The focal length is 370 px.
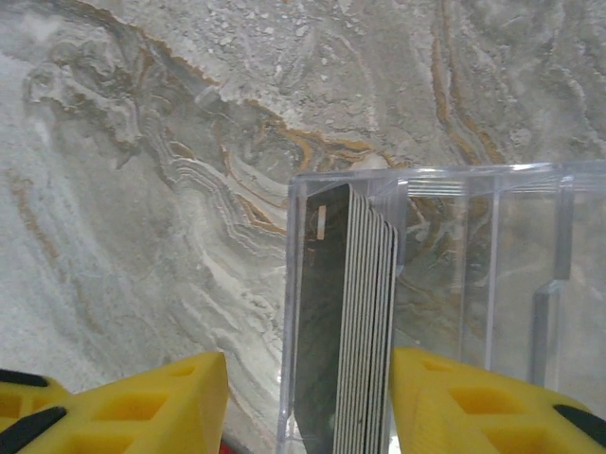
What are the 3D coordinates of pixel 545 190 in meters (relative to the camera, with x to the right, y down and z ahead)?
(0.081, -0.012, 0.123)

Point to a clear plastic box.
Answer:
(473, 274)

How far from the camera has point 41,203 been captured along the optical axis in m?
0.219

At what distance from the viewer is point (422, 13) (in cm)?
14.0

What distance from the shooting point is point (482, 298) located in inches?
5.08

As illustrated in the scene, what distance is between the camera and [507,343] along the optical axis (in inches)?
4.96

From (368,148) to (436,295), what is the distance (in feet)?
0.203

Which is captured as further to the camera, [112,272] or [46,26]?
[46,26]

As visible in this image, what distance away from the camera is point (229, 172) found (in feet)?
0.557

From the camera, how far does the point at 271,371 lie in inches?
6.29

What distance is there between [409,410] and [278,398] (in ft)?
0.306

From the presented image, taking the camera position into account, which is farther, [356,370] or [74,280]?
[74,280]

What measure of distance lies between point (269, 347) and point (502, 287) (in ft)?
0.313

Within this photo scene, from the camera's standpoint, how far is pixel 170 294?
0.181 m

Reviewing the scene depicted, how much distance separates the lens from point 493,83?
5.11 inches

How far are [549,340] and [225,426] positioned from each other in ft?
0.448

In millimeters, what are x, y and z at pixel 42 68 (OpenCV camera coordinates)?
(-159, -96, 222)

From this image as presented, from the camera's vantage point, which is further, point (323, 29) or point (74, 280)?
point (74, 280)
